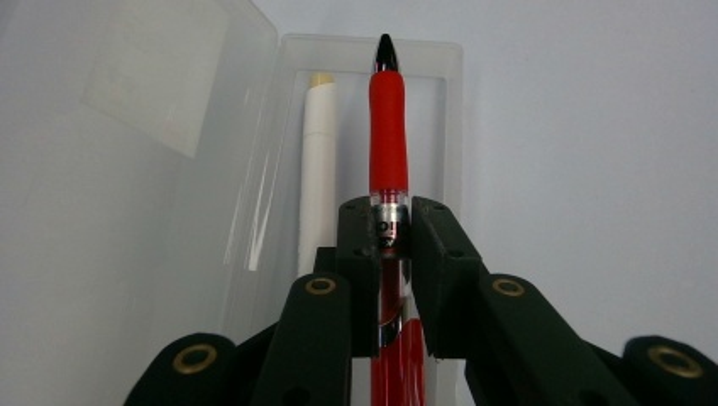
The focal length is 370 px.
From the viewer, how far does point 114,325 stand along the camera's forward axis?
133 mm

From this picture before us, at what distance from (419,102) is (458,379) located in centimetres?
10.7

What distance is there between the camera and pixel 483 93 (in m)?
0.157

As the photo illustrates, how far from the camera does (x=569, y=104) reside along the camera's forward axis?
0.506 ft

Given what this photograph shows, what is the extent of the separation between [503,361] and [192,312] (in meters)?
0.116

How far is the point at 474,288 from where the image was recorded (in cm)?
7.2

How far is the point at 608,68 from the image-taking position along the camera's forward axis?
0.158m

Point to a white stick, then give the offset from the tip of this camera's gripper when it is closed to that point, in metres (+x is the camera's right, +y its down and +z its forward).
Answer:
[317, 170], offset (-0.025, -0.020, 0.022)

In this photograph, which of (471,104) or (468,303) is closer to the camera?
(468,303)

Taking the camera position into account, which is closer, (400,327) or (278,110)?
(400,327)

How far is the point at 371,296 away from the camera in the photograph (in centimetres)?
7.3

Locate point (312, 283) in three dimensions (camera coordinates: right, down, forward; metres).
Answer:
(-0.009, 0.015, 0.070)

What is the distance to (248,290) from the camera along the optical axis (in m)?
0.137

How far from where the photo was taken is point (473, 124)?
15.3 cm

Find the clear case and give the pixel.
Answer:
[454, 127]

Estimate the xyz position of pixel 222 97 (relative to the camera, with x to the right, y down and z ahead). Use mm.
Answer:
(-48, -38, 129)

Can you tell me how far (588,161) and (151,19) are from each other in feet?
0.526

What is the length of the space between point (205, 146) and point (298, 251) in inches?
2.01

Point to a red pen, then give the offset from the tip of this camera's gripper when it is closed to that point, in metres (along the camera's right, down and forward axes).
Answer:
[388,127], offset (-0.002, -0.026, -0.021)

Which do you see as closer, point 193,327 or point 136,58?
point 136,58
